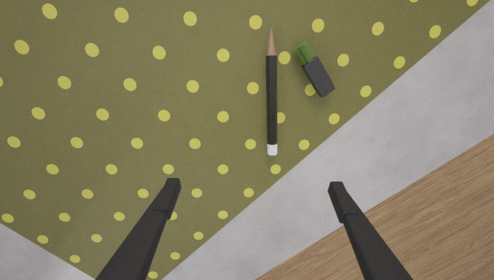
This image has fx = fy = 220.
How much more forward travel do the fingers need to be level with the pencil?
[A] 5.0 cm
[B] 2.6 cm
[C] 9.9 cm
[D] 19.4 cm
=> [C]
For the next grasp on the pencil, shift left or shift right?
[A] left
[B] right
=> [B]
Left or right of the claw is the plug?
[A] right
[B] left
=> [A]
